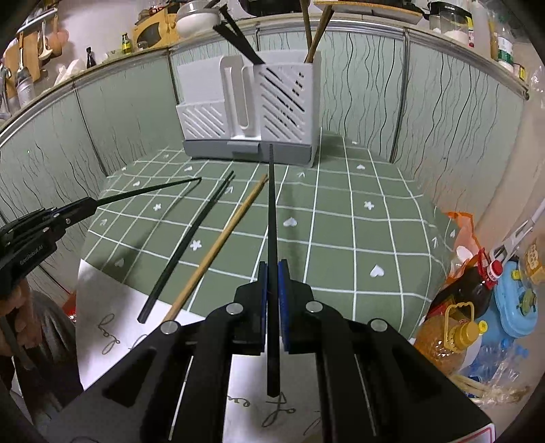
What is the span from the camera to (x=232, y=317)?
0.074 meters

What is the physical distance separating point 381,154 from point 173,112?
2.903 feet

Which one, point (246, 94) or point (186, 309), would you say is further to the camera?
point (246, 94)

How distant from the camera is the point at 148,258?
21.4 cm

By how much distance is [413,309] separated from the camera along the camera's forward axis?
15.3 centimetres

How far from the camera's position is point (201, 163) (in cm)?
35.7

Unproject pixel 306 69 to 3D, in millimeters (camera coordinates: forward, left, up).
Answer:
(215, -46, 189)

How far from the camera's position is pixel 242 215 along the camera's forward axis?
0.252 metres

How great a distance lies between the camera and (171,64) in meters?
0.664

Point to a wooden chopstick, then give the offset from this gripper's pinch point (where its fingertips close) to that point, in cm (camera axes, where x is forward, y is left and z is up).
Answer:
(218, 245), offset (8.7, 5.6, 0.8)

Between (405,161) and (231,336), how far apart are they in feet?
2.197

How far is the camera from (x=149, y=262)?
8.24 inches

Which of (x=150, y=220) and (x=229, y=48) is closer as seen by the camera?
(x=150, y=220)

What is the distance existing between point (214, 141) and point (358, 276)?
0.297 metres

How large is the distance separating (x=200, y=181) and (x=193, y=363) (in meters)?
0.295

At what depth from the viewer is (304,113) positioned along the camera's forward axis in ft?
0.861

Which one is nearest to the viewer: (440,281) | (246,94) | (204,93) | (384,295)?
(384,295)

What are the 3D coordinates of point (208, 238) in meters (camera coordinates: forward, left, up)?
(0.230, 0.069, -0.023)
